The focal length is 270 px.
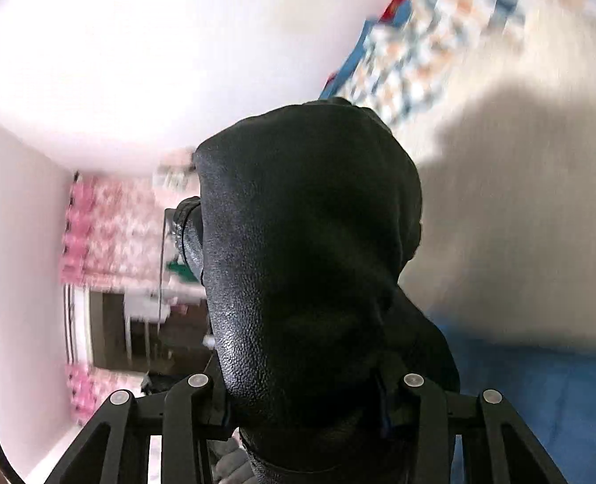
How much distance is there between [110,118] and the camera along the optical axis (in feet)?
3.73

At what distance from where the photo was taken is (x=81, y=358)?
216.5 centimetres

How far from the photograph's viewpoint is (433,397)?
6.6 cm

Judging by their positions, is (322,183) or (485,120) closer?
(322,183)

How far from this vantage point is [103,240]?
2.15 meters

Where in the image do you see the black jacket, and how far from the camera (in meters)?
(306, 245), 0.082 meters

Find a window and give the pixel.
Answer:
(129, 329)

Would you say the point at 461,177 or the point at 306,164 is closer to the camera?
the point at 306,164

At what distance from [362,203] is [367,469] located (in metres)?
0.10

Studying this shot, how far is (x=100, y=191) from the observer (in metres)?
2.13

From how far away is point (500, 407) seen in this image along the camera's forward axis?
56 mm

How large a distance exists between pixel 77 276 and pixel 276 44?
265.3 centimetres

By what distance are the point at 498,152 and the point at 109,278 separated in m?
2.83

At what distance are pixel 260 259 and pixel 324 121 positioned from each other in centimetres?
5.6

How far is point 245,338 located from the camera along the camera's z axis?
7.9 centimetres

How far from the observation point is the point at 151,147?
154.6 centimetres

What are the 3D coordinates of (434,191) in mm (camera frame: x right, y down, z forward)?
(232, -91, 424)

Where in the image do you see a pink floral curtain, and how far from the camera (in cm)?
(102,231), 215.1 cm

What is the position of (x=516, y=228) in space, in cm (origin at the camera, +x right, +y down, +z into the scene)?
(26.3, -2.2, 25.3)
